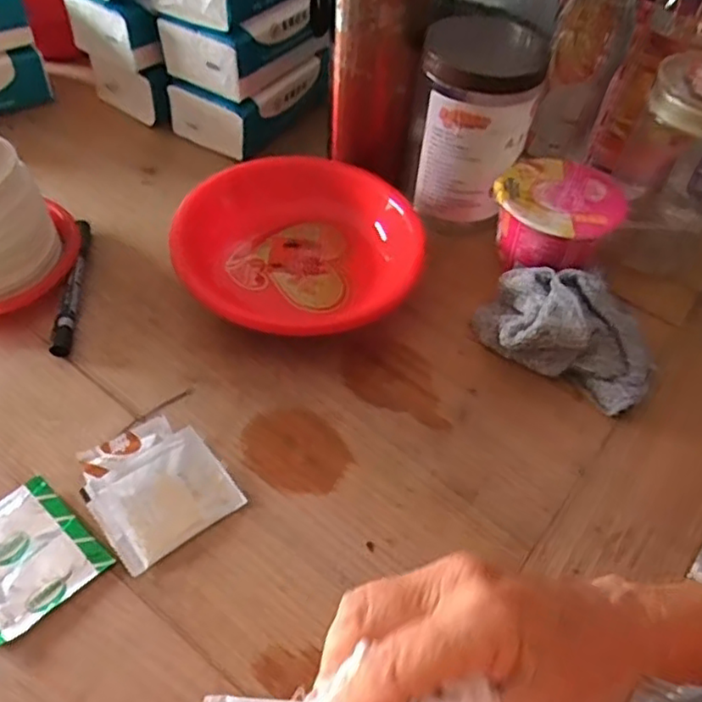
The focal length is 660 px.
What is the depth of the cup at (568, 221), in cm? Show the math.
Edge pixels: (498, 213), (627, 213)
Physical size parallel to the image plane ≈ 10.8 cm
Size in the image = 627 - 498 = 129 px
Distance from the camera = focal length · physical size / size in the image = 660 · 10.8 / 129 = 55.3 cm
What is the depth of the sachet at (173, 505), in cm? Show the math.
Edge pixels: (96, 523), (209, 448)
Physical size parallel to the image plane ≈ 8.4 cm
Size in the image = √((209 - 96)² + (523 - 448)²) = 136 px
Distance from the camera = focal length · physical size / size in the image = 660 · 8.4 / 136 = 40.8 cm
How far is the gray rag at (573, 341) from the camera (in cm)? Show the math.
Edge pixels: (478, 308), (643, 398)
Physical size parallel to the image plane ≈ 14.0 cm
Size in the image = √((643 - 478)² + (398 - 308)²) = 188 px
Distance from the camera = focal length · physical size / size in the image = 660 · 14.0 / 188 = 49.1 cm
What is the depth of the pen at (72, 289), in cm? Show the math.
Edge pixels: (86, 221), (58, 357)
Physical size parallel to the image plane ≈ 10.9 cm
Size in the image = √((86 - 58)² + (357 - 221)²) = 139 px
Distance from the camera = focal length · physical size / size in the image = 660 · 10.9 / 139 = 51.8 cm
